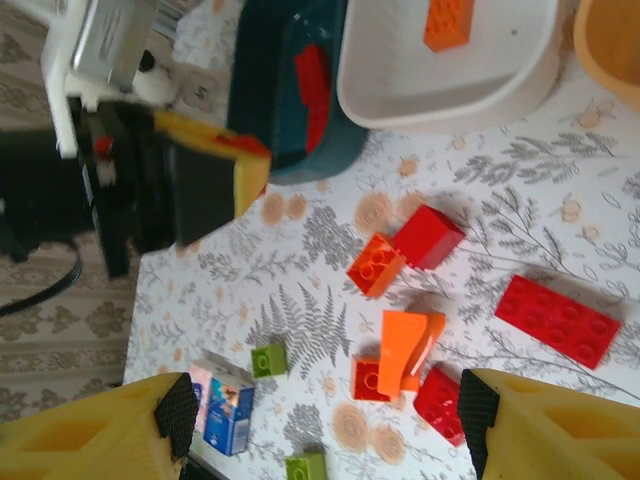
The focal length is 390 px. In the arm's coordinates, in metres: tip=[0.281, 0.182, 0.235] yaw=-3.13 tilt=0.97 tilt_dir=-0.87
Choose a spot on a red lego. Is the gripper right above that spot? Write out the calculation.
Red lego: pixel (556, 320)
Where the gripper would land: (558, 354)
Error right in the image ≈ 0.006 m
Error up in the image ≈ 0.020 m
Image right, in the arm's axes = (cos(yaw), sin(yaw)) = (cos(-3.13), sin(-3.13)) = (-1.000, -0.012)
Image up, in the arm's axes = (-sin(yaw), cos(yaw)) = (0.012, -1.000)
Move = error right × image right + error up × image up = 0.006 × (-1.000, -0.012) + 0.020 × (0.012, -1.000) = (-0.006, -0.020) m
Target = tip + move = (0.281, 0.182) + (-0.006, -0.020) = (0.275, 0.162) m
Length of the move = √((-0.006)² + (-0.020)²) = 0.021 m
Lined up (within 0.02 m)? 0.021 ≥ 0.02, so no
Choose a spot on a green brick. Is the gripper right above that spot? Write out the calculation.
Green brick: pixel (270, 359)
Where the gripper would land: (558, 354)
Error right in the image ≈ -0.259 m
Error up in the image ≈ -0.007 m
Image right, in the arm's axes = (cos(yaw), sin(yaw)) = (cos(-3.13), sin(-3.13)) = (-1.000, -0.012)
Image up, in the arm's axes = (-sin(yaw), cos(yaw)) = (0.012, -1.000)
Move = error right × image right + error up × image up = -0.259 × (-1.000, -0.012) + (-0.007) × (0.012, -1.000) = (0.259, 0.010) m
Target = tip + move = (0.281, 0.182) + (0.259, 0.010) = (0.540, 0.192) m
Length of the move = √(0.259² + 0.010²) = 0.259 m
Lined up (within 0.02 m)? 0.259 ≥ 0.02, so no
